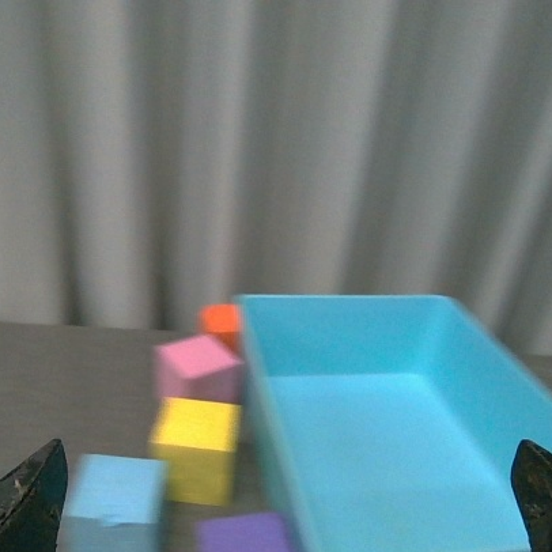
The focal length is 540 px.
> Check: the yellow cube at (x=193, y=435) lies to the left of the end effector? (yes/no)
yes
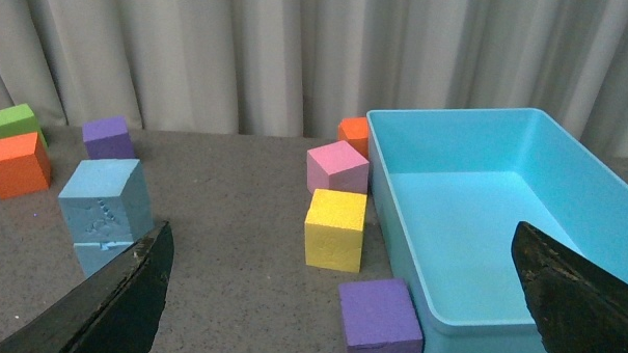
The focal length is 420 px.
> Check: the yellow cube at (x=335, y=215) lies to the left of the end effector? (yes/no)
no
